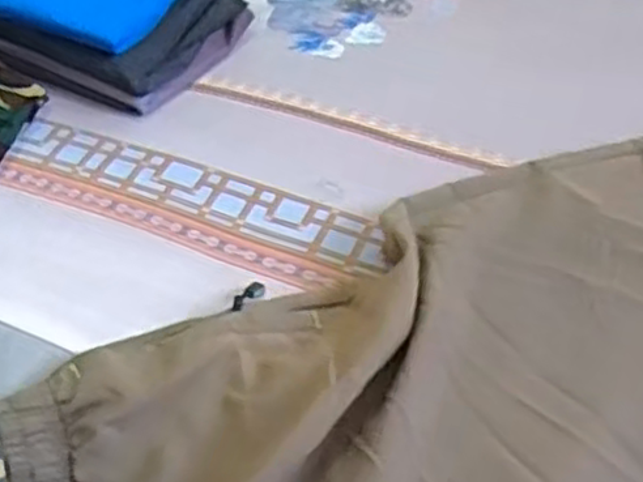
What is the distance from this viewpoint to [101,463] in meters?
0.453

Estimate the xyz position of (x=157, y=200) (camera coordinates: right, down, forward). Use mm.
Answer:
(-119, -30, 604)

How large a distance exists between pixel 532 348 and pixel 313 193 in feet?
0.609

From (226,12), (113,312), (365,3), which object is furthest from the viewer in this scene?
(365,3)

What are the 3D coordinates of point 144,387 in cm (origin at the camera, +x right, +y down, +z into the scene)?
(-10.0, 8.3, 46.4)

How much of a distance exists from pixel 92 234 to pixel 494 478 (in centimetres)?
30.3

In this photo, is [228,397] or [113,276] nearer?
[228,397]

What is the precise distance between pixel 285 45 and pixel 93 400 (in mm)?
404

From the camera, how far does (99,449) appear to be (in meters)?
0.452

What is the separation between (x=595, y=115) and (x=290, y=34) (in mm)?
264

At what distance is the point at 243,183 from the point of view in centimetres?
62.3

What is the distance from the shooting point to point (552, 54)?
2.663 ft

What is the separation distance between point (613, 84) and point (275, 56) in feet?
0.958

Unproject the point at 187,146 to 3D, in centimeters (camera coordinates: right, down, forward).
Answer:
(-10.3, -7.2, 64.5)

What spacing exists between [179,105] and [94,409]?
0.308m

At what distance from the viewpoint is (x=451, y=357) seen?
515mm

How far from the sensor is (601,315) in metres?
0.563

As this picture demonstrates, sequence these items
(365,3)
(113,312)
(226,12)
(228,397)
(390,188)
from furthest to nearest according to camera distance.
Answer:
(365,3) → (226,12) → (390,188) → (113,312) → (228,397)

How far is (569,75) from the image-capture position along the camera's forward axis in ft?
2.628

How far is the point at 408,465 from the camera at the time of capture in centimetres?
46.4

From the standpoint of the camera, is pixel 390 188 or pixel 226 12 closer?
pixel 390 188

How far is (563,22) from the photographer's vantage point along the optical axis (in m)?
0.835

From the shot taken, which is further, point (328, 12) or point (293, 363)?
point (328, 12)
